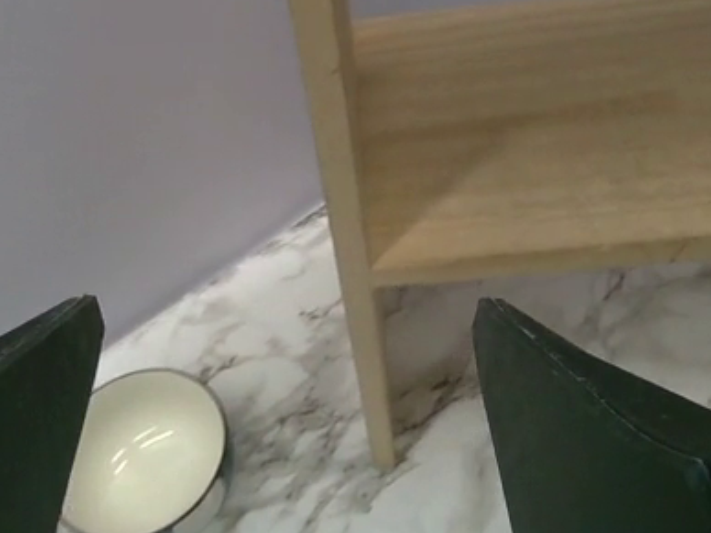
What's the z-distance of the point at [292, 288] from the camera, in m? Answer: 0.585m
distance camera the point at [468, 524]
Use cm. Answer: 45.8cm
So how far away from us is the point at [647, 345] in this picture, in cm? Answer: 52.5cm
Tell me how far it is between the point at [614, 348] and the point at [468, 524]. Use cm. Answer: 16.8cm
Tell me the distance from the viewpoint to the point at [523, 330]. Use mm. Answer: 123mm
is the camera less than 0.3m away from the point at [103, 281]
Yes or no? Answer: no
